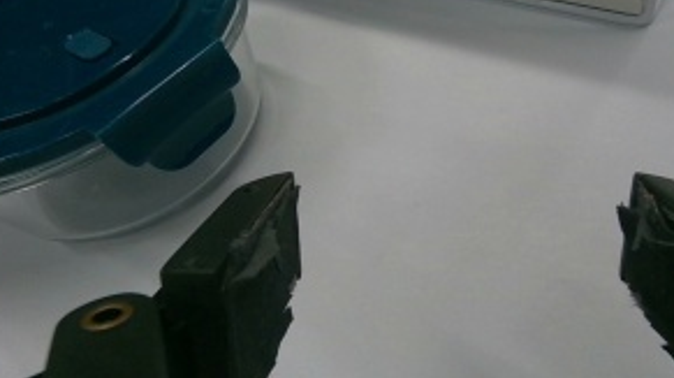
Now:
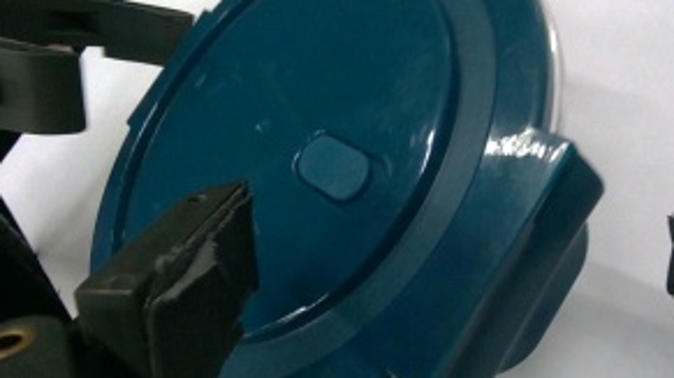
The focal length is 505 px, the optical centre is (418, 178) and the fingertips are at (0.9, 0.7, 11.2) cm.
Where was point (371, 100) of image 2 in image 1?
[126, 16]
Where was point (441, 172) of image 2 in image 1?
[154, 51]
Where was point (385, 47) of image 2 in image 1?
out of view
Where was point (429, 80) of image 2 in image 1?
[164, 9]
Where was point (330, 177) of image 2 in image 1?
[84, 49]
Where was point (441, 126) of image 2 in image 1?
[161, 29]
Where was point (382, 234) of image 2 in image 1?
[105, 74]
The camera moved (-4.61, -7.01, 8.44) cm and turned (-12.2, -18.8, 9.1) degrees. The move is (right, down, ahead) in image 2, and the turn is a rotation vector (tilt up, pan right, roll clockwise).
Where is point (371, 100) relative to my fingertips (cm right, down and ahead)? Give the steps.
In image 1: (126, 16)
Lens distortion: small
Corrected for the turn = (126, 16) rotated by (12.2, 18.8, -9.1) degrees = (276, -47)
Disparity in y = -47 - 100 = -147 px
Pixels from centre = -47 - 178 = -225 px
Depth = (focal length * move down - pixels from centre * move ahead) / disparity = (505 * (-7.01) - (-225) * 8.44) / (-147) = (-3540.05 - (-1899)) / (-147) = -1641.05 / (-147) = 11.2 cm
Right of the camera = (x - centre x) * depth / focal length = (371 - 418) * 11.2 / 505 = -1.0 cm
Down from the camera = (y - centre y) * depth / focal length = (100 - 178) * 11.2 / 505 = -1.7 cm
Offset = (right, down, depth) - fingertips = (-1.0, -1.7, 11.2) - (0.9, 0.7, 11.2) = (-1.9, -2.4, 0.0) cm
Between the fingers? no
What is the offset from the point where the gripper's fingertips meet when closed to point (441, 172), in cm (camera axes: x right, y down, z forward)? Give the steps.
In image 1: (154, 51)
Lens distortion: small
Corrected for the turn = (154, 51) rotated by (12.2, 18.8, -9.1) degrees = (306, -20)
Disparity in y = -20 - 172 = -192 px
Pixels from centre = -20 - 178 = -198 px
Depth = (focal length * move down - pixels from centre * move ahead) / disparity = (505 * (-7.01) - (-198) * 8.44) / (-192) = (-3540.05 - (-1671.12)) / (-192) = -1868.93 / (-192) = 9.7 cm
Right of the camera = (x - centre x) * depth / focal length = (441 - 418) * 9.7 / 505 = 0.4 cm
Down from the camera = (y - centre y) * depth / focal length = (172 - 178) * 9.7 / 505 = -0.1 cm
Offset = (right, down, depth) - fingertips = (0.4, -0.1, 9.7) - (0.9, 0.7, 11.2) = (-0.5, -0.8, -1.5) cm
Between the fingers? maybe
